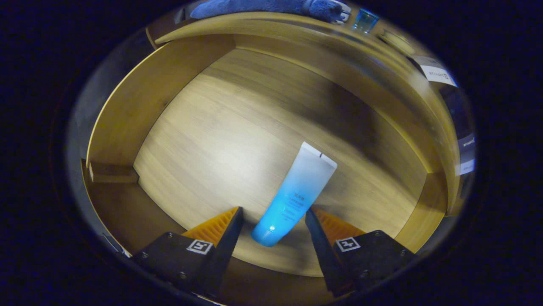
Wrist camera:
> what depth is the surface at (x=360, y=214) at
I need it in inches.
About 5.6in from the camera.
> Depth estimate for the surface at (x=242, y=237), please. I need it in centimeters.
The surface at (x=242, y=237) sits about 14.9cm away.
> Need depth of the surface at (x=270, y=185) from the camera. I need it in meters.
Close to 0.147m.
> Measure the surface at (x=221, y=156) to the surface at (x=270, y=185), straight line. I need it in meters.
About 0.066m, straight-line.
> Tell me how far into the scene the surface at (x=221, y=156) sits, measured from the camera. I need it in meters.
Close to 0.150m.
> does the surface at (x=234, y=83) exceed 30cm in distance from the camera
nope
